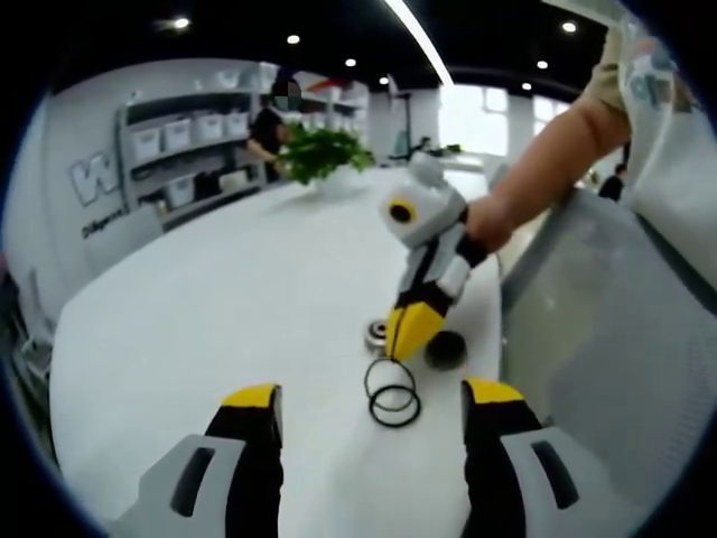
Depth check: which is nearer the camera, the spot at pixel (x=289, y=378) or the spot at pixel (x=342, y=158)?
A. the spot at pixel (x=289, y=378) B. the spot at pixel (x=342, y=158)
A. the spot at pixel (x=289, y=378)
Which one is closer up, the spot at pixel (x=207, y=238) or the spot at pixel (x=270, y=265)?
A. the spot at pixel (x=270, y=265) B. the spot at pixel (x=207, y=238)
A. the spot at pixel (x=270, y=265)
Range to the spot at pixel (x=532, y=259)?
A. 300 mm B. 553 mm
A. 300 mm
